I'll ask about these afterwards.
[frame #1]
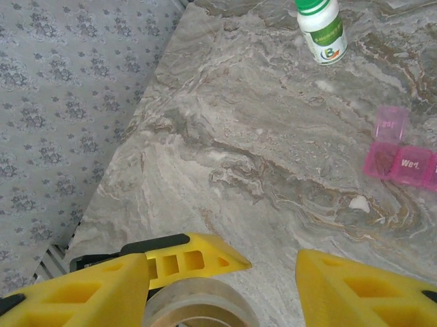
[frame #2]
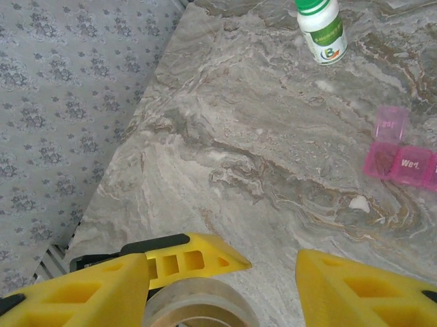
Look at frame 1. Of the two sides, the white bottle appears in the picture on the right.
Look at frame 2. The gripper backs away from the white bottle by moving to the left.
